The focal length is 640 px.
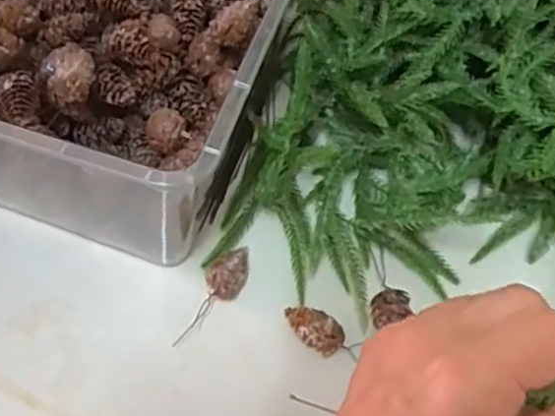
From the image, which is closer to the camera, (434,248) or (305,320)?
(305,320)

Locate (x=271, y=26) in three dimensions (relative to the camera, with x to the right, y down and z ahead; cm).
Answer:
(-0.3, -9.9, 34.3)

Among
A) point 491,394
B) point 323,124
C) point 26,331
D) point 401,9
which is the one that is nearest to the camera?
point 491,394

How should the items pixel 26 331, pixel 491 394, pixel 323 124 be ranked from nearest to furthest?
pixel 491 394 < pixel 26 331 < pixel 323 124

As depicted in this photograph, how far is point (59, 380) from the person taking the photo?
0.380 metres

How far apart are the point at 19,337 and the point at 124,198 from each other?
0.371 ft

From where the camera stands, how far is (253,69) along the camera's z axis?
325 mm

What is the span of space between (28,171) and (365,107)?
8.17 inches

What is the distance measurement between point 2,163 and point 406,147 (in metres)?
0.261

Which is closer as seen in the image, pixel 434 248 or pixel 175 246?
pixel 175 246

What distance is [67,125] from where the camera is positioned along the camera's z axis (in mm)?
395

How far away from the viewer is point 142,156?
0.385m

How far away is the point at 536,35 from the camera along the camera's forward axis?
1.397ft

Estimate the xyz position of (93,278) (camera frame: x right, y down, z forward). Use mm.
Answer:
(-120, 47, 414)

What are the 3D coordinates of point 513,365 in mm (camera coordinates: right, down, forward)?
(79, 53, 240)

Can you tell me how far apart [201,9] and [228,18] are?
26 millimetres

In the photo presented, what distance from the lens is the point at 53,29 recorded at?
15.20 inches

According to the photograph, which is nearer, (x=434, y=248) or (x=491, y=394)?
(x=491, y=394)

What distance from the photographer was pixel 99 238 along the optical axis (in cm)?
40.6

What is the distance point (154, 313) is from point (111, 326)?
0.090ft

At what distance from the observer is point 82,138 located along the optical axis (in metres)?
0.397

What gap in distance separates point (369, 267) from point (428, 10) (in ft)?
0.564

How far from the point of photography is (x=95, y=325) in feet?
1.309
